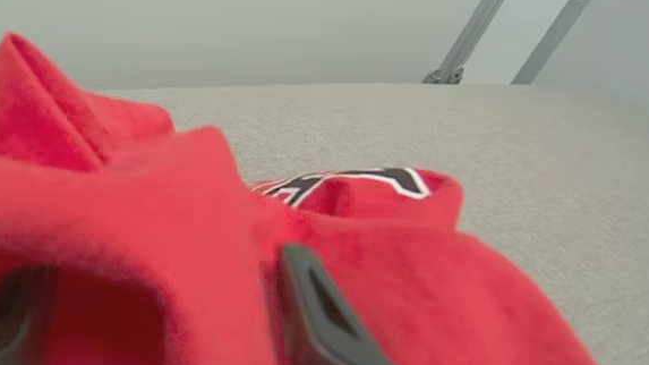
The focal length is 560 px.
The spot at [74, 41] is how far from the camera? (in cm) Approximately 63.1 cm.
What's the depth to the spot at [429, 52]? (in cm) Approximately 117.4 cm.
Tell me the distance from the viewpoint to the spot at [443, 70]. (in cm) Approximately 125.6 cm.
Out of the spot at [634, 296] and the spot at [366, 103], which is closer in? The spot at [634, 296].
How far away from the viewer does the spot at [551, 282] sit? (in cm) Approximately 37.7 cm.
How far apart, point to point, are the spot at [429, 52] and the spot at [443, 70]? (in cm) Approximately 9.3 cm.
